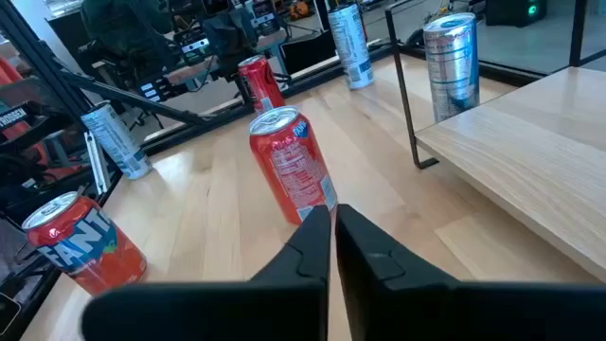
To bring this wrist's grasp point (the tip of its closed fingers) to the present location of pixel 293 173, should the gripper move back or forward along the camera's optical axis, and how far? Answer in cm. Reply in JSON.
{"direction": "forward", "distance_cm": 19.0}

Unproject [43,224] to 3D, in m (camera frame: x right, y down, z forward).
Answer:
(-0.244, 0.052, 0.287)

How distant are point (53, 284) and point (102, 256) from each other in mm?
179

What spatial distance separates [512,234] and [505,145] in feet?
0.259

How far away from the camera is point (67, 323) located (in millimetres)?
344

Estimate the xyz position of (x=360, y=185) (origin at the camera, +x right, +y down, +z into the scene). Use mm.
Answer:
(69, 19, 371)

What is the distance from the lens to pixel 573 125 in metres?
0.264

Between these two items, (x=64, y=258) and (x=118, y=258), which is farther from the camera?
(x=118, y=258)

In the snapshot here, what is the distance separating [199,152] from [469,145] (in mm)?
512

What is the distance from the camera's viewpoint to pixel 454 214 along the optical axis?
0.287 m

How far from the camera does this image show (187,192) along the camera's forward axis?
508 mm

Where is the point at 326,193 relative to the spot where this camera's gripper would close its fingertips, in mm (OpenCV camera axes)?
(14, 7, 218)

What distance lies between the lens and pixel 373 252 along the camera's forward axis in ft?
0.234

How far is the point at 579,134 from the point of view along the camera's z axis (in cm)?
25.3

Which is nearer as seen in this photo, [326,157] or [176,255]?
[176,255]

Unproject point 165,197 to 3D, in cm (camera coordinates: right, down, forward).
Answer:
(-23.4, 4.7, 52.2)

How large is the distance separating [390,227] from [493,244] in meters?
0.087

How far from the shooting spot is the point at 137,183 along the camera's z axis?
620 millimetres

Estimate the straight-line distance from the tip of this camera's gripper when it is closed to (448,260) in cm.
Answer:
18.8

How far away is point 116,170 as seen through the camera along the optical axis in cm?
69.1

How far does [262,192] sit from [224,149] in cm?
21.6

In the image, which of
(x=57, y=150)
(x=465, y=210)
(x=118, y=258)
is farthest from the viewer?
(x=57, y=150)

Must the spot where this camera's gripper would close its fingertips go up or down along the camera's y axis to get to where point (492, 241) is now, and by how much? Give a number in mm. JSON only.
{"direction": "down", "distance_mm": 40}

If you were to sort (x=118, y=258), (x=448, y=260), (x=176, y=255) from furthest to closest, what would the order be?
(x=176, y=255) → (x=118, y=258) → (x=448, y=260)

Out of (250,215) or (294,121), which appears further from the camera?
(250,215)

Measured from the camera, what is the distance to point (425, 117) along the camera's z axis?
44.7 centimetres

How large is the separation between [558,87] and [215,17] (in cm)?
48.4
